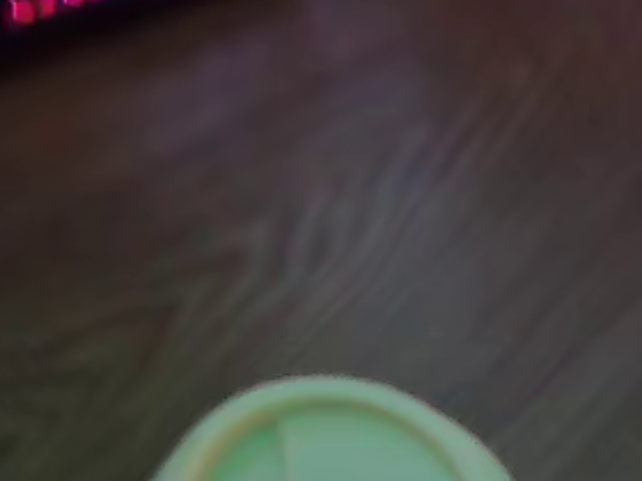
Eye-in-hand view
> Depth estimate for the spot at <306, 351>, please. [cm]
Around 32.6 centimetres.
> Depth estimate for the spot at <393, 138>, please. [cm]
Around 42.0 centimetres.
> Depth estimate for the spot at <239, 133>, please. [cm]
Around 40.4 centimetres.
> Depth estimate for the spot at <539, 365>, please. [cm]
Around 33.9 centimetres.
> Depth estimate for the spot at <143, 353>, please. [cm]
Around 31.4 centimetres.
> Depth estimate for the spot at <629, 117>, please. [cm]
Around 46.0 centimetres.
